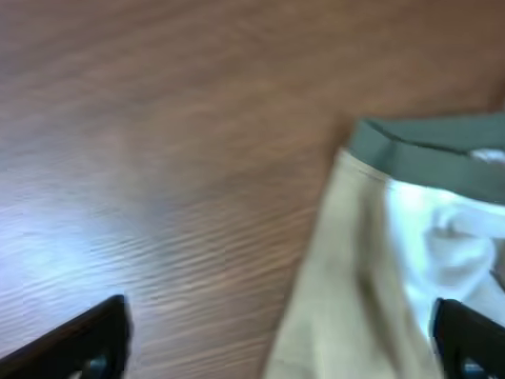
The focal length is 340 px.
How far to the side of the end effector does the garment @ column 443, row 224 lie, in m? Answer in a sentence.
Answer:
Relative to the jaws, the side-to-side position of the garment @ column 443, row 224 is 0.071 metres right.
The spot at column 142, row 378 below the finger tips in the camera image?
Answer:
Yes.
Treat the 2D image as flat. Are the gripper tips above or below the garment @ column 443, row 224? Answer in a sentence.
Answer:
The gripper tips appear below the garment @ column 443, row 224 in the 2D image.
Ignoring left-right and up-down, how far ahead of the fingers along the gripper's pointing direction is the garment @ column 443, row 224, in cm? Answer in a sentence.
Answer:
The approach-axis offset between the TCP and the garment @ column 443, row 224 is 6.5 centimetres.
